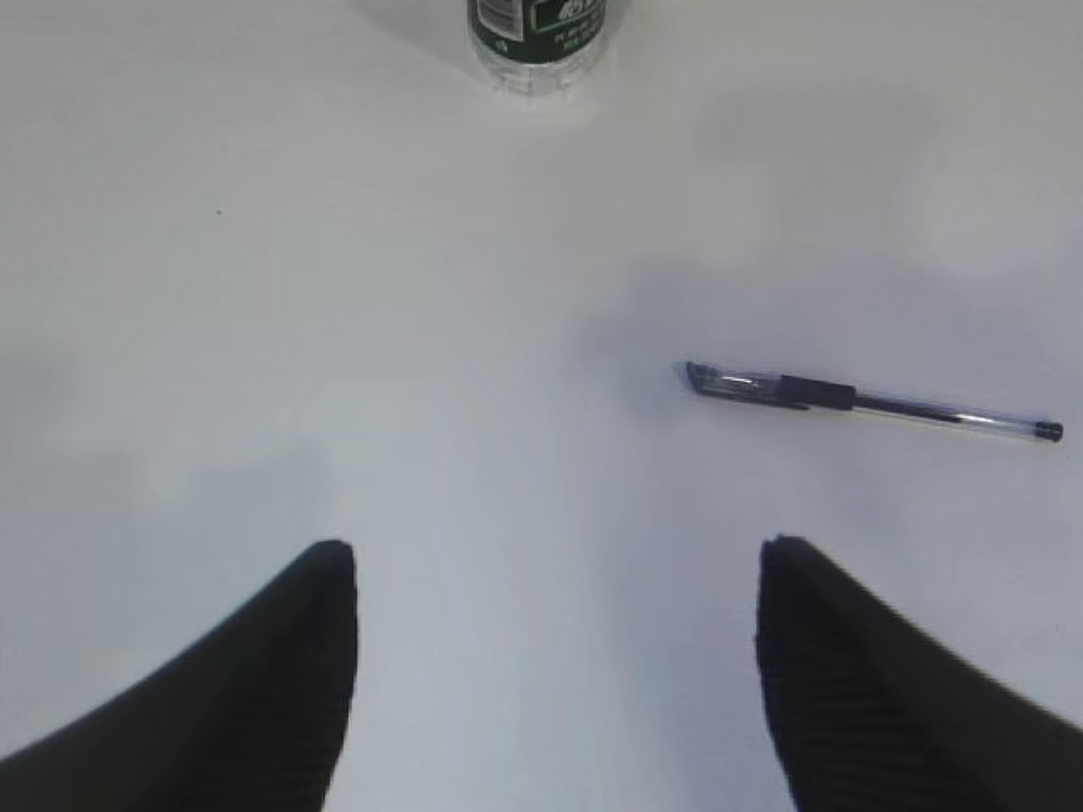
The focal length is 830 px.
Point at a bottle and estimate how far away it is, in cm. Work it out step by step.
Pixel: (538, 43)
Endpoints: (476, 47), (601, 47)
Span in the image = 601 − 476 = 125 px
Real span ≈ 5.5 cm
Depth = focal length × real span / span in the image = 830 × 5.5 / 125 = 36.5 cm
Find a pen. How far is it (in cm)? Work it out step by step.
Pixel: (750, 388)
Endpoints: (689, 378), (1062, 431)
Span in the image = √((1062 − 689)² + (431 − 378)²) = 377 px
Real span ≈ 14.9 cm
Depth = focal length × real span / span in the image = 830 × 14.9 / 377 = 32.8 cm
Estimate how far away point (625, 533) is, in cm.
32.9
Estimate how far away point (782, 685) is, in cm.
10.9
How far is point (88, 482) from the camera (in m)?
0.335
